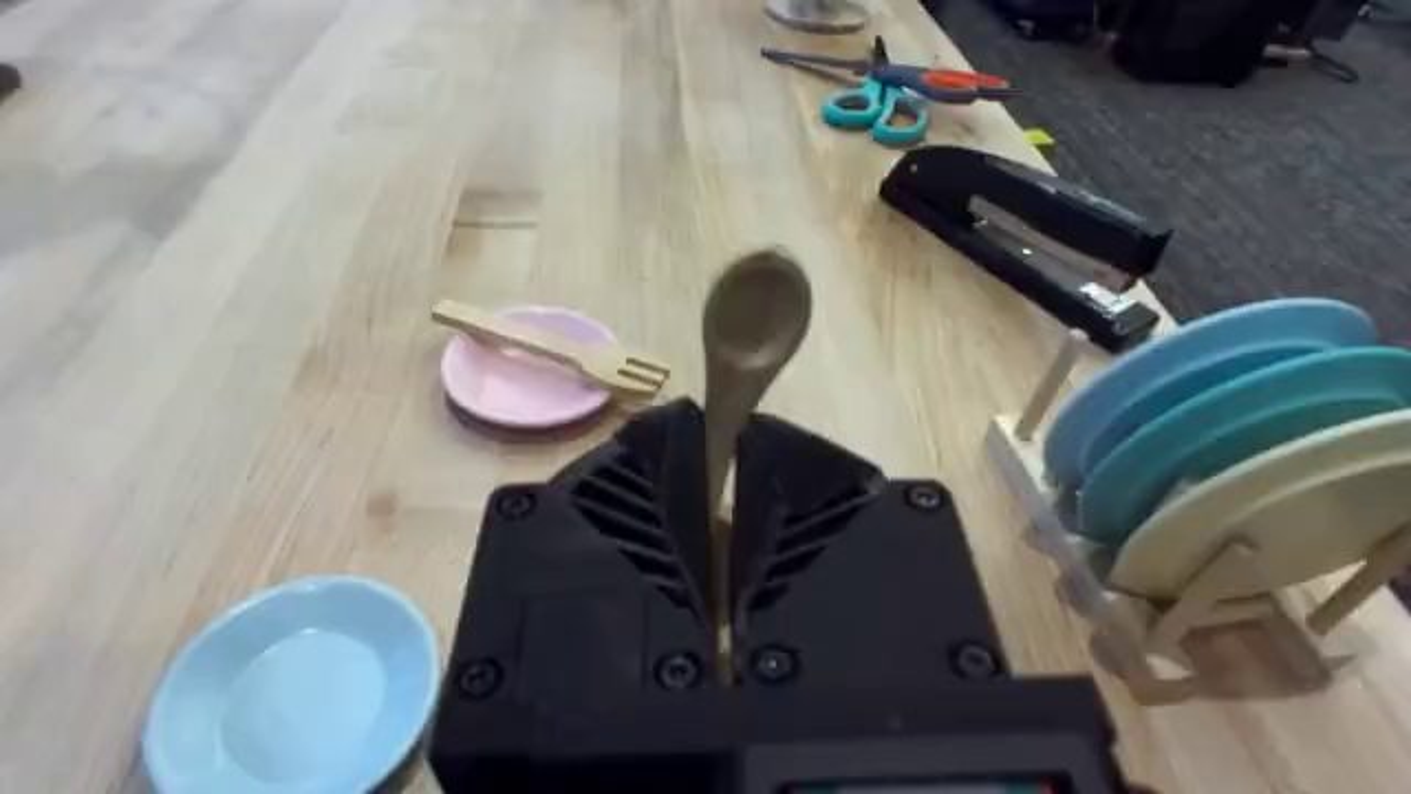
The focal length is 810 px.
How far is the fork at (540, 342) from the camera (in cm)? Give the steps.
Physical size ≈ 11.0 cm
Opposite edges: (435, 308), (661, 383)
Size in the image = √((661 − 435)² + (383 − 308)²) = 238 px
Distance from the camera = focal length × physical size ÷ size in the image = 810 × 11.0 ÷ 238 = 37.4 cm
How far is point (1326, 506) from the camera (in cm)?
23.2
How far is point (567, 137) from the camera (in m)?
0.542
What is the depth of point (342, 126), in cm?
51.8
